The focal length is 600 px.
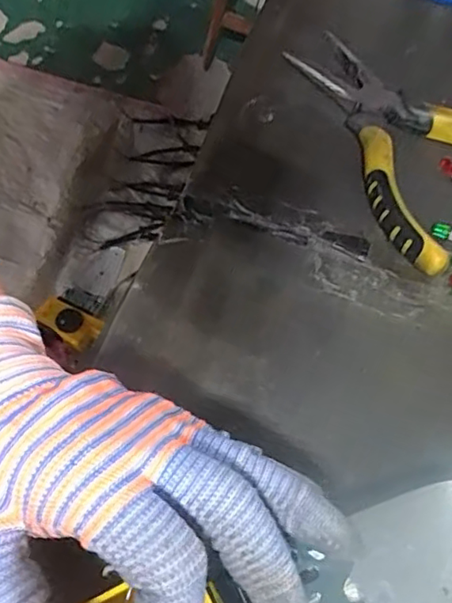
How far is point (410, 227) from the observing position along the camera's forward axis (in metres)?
0.285

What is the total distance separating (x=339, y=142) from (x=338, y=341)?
114mm

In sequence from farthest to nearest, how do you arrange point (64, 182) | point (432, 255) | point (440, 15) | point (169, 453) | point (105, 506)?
point (64, 182), point (440, 15), point (432, 255), point (169, 453), point (105, 506)

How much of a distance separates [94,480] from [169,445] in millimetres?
31

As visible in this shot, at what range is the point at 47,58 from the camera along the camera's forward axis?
146.9 cm

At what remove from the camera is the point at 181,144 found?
4.327 ft

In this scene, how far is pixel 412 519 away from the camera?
21.8cm

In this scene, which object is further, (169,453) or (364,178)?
(364,178)

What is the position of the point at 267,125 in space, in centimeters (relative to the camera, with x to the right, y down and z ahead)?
(2.2, -9.2, 33.2)

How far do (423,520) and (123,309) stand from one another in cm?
15.6

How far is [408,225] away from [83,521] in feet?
0.656

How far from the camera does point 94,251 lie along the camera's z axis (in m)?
1.203

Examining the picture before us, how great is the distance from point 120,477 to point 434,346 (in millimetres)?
167

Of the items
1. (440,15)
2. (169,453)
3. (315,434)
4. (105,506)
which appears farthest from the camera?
(440,15)

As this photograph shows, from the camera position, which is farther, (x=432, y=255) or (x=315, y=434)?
(x=432, y=255)

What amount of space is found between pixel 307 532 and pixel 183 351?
0.337 ft

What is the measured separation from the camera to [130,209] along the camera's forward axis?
123.9 cm

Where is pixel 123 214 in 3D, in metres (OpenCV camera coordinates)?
(-0.212, -0.172, 1.232)

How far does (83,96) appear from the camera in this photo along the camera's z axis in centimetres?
139.3

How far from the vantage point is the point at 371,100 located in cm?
32.8

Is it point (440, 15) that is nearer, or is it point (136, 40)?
point (440, 15)

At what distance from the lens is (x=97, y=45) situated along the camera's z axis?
1.500 meters

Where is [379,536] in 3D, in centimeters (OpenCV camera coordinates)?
(5.6, 8.6, 21.3)
